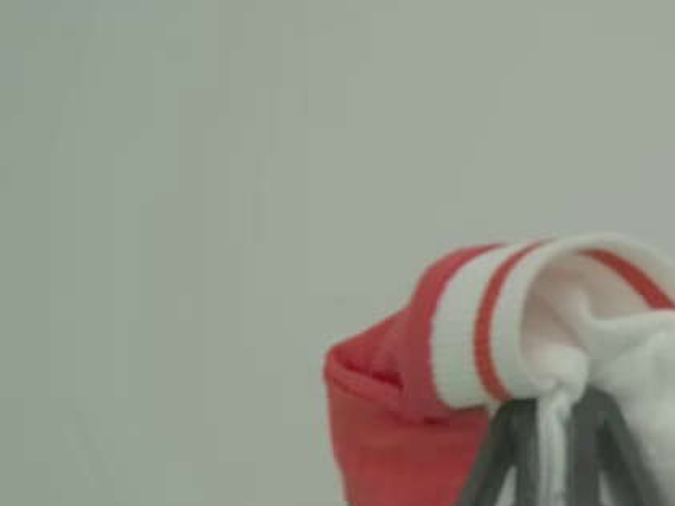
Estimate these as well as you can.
Along the camera's viewing axis, the point at [153, 363] is 41.6 cm out.
The point at [229, 105] has a depth from the camera of 40.5 cm.
The picture puts the point at [2, 414] at a depth of 42.9 cm.
